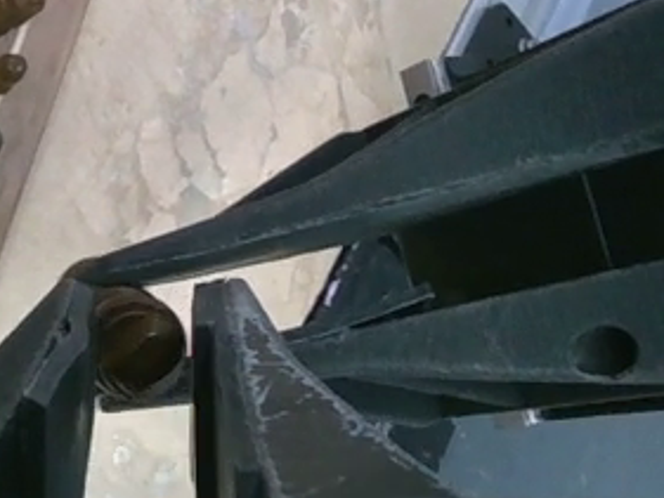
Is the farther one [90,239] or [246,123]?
[246,123]

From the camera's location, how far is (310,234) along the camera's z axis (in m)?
0.17

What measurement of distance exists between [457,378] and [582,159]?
1.57 inches

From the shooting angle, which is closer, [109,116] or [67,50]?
[67,50]

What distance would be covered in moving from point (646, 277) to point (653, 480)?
60.8 cm

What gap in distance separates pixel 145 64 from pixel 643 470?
0.44 metres

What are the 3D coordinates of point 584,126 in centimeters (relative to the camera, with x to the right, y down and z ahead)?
(3.9, -1.9, 16.2)

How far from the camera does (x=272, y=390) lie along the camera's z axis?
0.10 metres

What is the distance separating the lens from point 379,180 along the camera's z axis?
16.8 cm

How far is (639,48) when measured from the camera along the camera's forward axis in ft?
0.52

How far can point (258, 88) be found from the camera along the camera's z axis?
0.53 m

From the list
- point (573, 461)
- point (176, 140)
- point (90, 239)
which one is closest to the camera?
point (90, 239)

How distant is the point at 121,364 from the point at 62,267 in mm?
296

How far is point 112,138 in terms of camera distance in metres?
0.47

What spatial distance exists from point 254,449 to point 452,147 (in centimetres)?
9.1

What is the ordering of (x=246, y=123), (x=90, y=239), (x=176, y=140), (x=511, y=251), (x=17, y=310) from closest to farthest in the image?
(x=511, y=251)
(x=17, y=310)
(x=90, y=239)
(x=176, y=140)
(x=246, y=123)

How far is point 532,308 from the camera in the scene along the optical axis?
0.536 feet

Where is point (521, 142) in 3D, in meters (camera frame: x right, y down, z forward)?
(0.029, -0.017, 0.165)

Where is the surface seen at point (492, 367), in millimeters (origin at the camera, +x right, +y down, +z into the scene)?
(24, 18, 164)

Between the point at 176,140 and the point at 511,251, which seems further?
the point at 176,140

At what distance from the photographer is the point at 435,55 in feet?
2.08

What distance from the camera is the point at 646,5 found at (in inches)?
6.25
